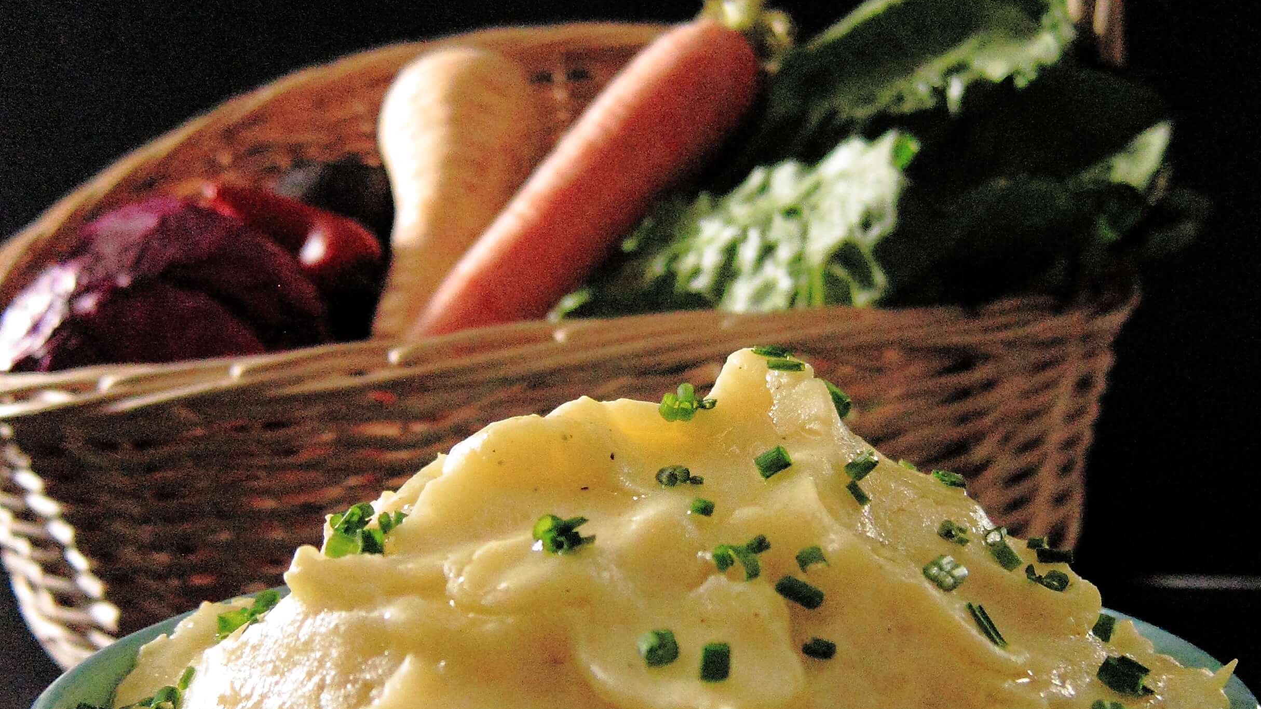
**Question:** the parsnip at pixel [447, 167], width
(Unit: mm)
**Answer:** 37 mm

**Question:** Estimate the camera's range to the carrot at pixel [602, 176]. (Unit: mm)
**Answer:** 605 mm

